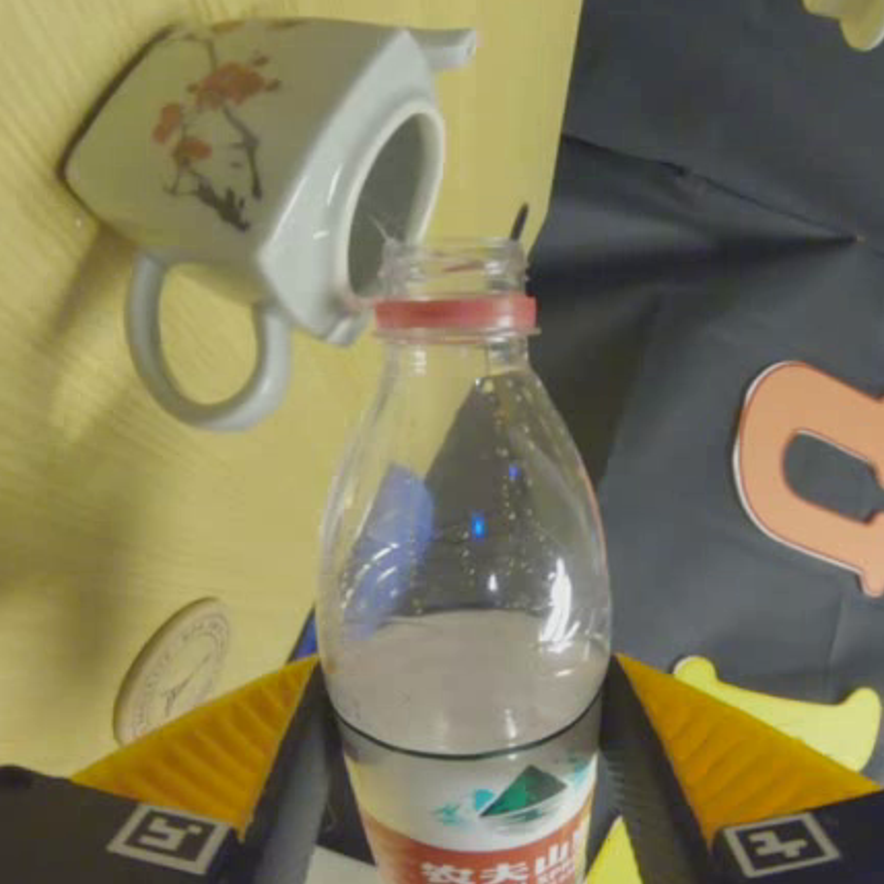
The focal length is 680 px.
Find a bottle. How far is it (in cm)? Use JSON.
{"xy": [462, 528], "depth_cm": 11.2}
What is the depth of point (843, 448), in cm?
70.2
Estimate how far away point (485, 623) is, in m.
0.112
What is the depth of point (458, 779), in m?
0.112
